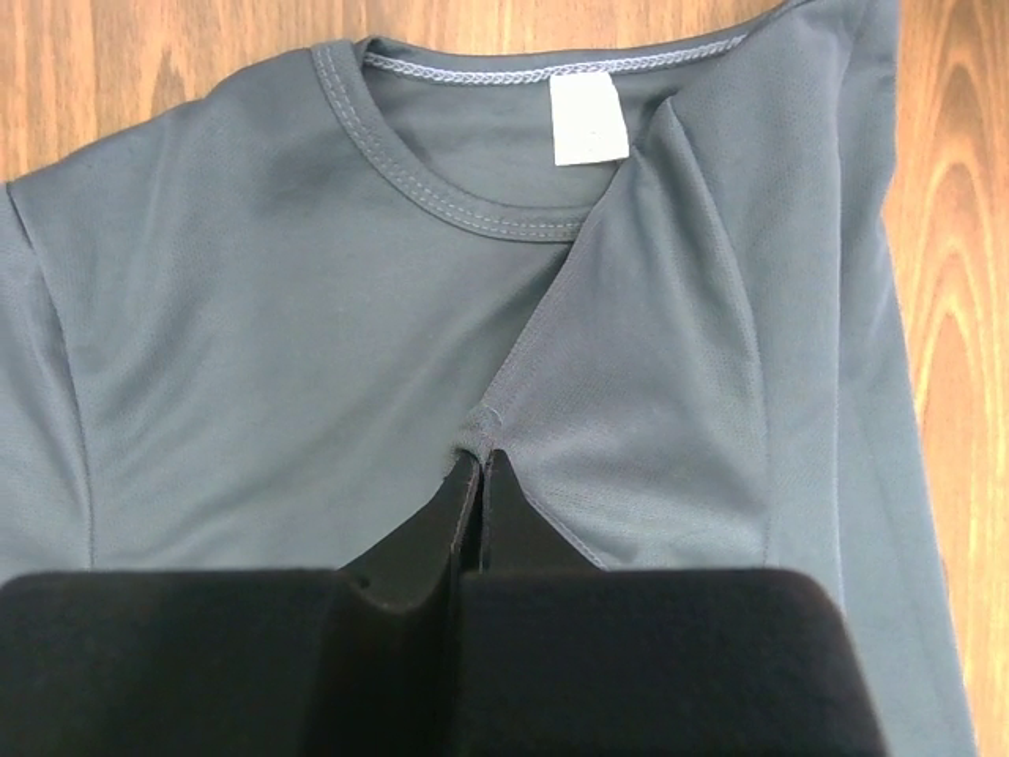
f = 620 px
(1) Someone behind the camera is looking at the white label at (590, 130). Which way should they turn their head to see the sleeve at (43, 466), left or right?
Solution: left
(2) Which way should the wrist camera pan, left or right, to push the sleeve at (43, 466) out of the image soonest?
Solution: right
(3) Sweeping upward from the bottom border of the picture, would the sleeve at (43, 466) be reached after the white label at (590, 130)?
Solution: no
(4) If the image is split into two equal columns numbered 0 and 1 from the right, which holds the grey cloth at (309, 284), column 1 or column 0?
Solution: column 1
